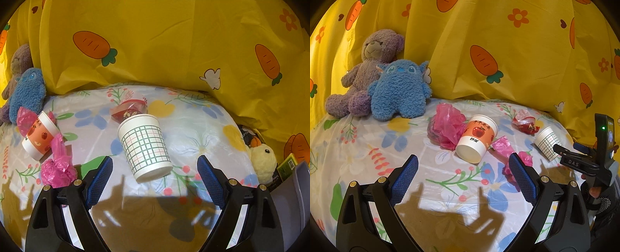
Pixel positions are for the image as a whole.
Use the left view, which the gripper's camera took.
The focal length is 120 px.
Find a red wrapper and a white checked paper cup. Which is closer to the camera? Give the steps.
Red wrapper: pixel (129, 111), depth ≈ 22.0 cm
White checked paper cup: pixel (145, 147), depth ≈ 14.1 cm
Depths: 14.1 < 22.0
Closer: white checked paper cup
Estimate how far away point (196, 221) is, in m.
0.115
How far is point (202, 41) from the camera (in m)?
0.175
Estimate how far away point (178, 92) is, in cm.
30.3
